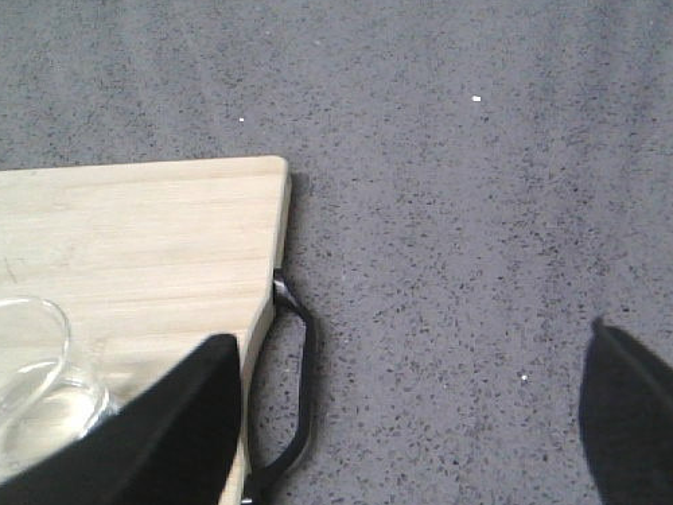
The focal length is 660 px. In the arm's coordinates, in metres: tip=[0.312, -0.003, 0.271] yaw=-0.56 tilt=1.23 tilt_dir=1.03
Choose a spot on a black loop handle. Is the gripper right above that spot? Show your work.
Black loop handle: pixel (261, 480)
Where the gripper would land: below the picture
Gap right in the picture ≈ -0.067 m
Gap up in the picture ≈ 0.051 m
Picture right, in the arm's axes = (cos(yaw), sin(yaw)) = (cos(-0.56), sin(-0.56)) = (0.847, -0.531)
Picture up, in the arm's axes = (-sin(yaw), cos(yaw)) = (0.531, 0.847)
Move = gap right × picture right + gap up × picture up = -0.067 × (0.847, -0.531) + 0.051 × (0.531, 0.847) = (-0.030, 0.079) m
New position = tip + move = (0.312, -0.003) + (-0.030, 0.079) = (0.282, 0.076) m
Length of the move = √((-0.030)² + 0.079²) = 0.085 m
Lined up (within 0.02 m)? 0.085 ≥ 0.02, so no
